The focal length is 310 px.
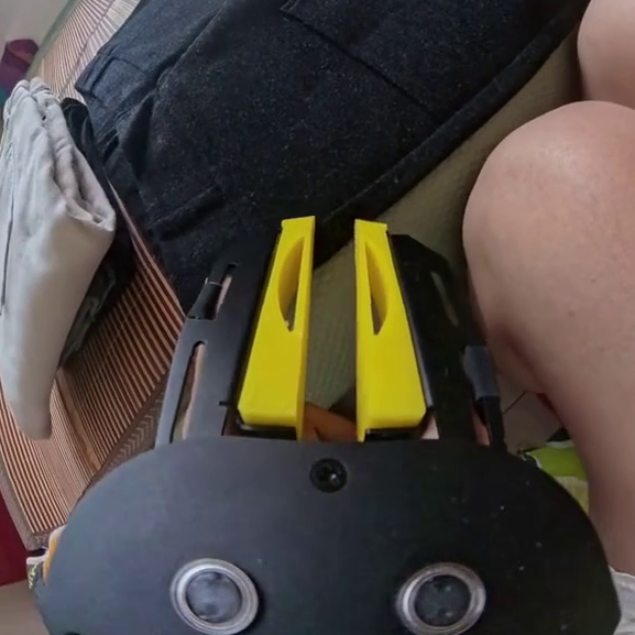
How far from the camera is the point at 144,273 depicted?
27.5cm

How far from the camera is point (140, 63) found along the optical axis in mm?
237

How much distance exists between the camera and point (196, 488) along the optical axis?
0.176 ft

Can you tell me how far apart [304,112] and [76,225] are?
17.8 centimetres

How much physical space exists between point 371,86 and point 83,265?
0.244 metres

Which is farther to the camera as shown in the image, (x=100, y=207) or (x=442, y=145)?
(x=100, y=207)

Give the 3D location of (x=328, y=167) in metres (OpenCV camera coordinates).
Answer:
(0.006, -0.093, 0.180)

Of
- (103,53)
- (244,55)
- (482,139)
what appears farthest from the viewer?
(103,53)

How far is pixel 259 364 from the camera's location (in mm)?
78

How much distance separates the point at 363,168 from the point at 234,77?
13.6 centimetres

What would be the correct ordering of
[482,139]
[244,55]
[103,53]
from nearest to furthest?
[482,139], [244,55], [103,53]

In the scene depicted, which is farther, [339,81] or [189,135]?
[189,135]

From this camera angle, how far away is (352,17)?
154 mm

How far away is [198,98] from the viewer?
201 millimetres

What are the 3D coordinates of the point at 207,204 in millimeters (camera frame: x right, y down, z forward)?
(-79, -77, 202)

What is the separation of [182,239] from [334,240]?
4.32 inches

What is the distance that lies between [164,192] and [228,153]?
6.1 cm

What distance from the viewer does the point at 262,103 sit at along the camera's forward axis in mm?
187

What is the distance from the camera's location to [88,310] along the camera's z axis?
26.3 cm

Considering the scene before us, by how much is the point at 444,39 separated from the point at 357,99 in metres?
0.077

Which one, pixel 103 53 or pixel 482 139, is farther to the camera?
pixel 103 53

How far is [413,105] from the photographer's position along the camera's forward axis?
15.9 centimetres

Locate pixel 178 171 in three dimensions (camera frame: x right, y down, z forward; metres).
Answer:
(-0.110, -0.107, 0.209)
